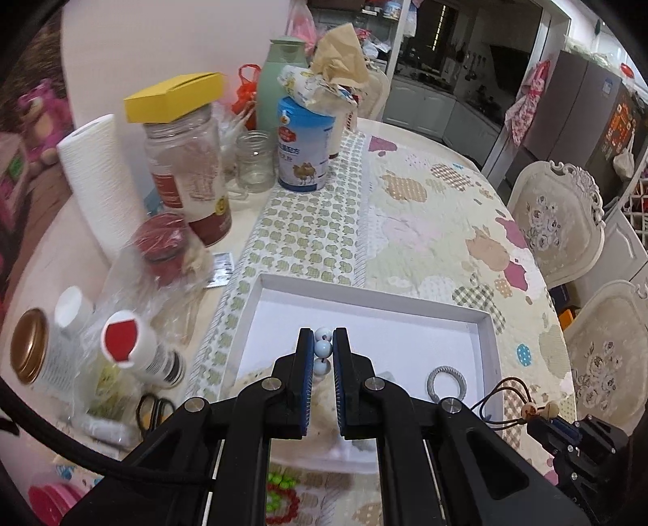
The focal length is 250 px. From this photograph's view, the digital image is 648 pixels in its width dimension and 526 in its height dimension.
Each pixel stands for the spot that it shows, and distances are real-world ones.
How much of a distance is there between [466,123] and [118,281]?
3.163 metres

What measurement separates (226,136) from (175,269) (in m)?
0.280

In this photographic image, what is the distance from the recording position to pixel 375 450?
220 millimetres

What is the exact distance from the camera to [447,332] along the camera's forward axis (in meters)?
0.318

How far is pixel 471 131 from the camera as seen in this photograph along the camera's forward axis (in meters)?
2.051

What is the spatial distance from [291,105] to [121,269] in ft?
1.116

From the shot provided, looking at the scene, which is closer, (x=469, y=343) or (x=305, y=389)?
(x=305, y=389)

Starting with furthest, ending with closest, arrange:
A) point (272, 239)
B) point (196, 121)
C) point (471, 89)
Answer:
point (471, 89)
point (272, 239)
point (196, 121)

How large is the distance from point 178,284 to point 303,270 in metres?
0.172

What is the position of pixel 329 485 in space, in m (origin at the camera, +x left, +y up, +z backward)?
(-0.006, -0.229, -0.194)

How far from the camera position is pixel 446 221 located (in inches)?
18.51

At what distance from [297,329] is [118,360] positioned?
0.208 m

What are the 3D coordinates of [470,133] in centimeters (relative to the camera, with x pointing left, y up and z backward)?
(-161.0, 153.1, -209.3)

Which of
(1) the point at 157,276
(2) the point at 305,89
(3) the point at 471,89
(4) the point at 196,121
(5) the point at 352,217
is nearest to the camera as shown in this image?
(4) the point at 196,121

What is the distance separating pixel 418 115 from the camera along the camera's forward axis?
101.17 inches

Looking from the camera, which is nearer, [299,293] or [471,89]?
[299,293]

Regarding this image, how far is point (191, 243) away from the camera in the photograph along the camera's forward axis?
0.927 ft

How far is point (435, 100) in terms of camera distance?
234.2cm

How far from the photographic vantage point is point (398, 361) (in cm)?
28.6

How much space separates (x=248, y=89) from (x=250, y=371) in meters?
0.635

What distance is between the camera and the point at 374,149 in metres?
0.620

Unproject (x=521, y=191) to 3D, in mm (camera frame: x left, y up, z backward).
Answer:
(-794, 322, -734)
